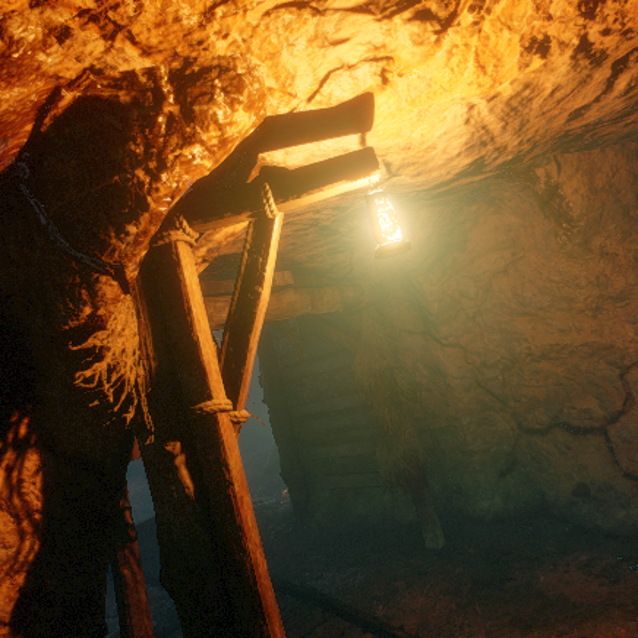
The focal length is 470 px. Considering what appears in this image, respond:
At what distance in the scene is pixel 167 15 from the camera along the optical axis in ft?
5.83

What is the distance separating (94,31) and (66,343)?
62.1 inches

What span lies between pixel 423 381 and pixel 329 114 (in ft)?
17.2

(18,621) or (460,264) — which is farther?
(460,264)

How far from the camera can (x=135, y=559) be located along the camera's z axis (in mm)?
4164

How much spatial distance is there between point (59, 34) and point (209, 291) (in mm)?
3997

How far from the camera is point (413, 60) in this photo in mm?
2434

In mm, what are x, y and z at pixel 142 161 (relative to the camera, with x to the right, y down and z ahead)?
(-867, -789, 2369)

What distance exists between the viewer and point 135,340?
2.73 meters

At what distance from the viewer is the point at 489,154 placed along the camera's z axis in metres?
3.99

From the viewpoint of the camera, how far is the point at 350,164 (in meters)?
2.84

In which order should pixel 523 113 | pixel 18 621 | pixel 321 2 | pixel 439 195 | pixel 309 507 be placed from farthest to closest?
1. pixel 309 507
2. pixel 439 195
3. pixel 523 113
4. pixel 18 621
5. pixel 321 2

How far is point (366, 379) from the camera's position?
711 cm

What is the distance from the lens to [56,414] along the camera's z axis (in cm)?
274

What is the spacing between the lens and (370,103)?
2.79 m

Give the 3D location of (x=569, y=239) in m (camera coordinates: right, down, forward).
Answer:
(3.07, -0.98, 5.41)

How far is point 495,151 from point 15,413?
12.9 ft

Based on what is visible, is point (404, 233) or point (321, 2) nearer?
point (321, 2)

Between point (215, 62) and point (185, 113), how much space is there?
0.94ft

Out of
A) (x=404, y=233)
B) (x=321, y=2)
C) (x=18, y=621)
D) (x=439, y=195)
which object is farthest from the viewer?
(x=404, y=233)

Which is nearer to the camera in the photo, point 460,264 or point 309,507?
point 460,264

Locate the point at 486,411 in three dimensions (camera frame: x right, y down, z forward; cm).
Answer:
(252, 137, 690)

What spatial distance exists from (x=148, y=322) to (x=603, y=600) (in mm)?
5274
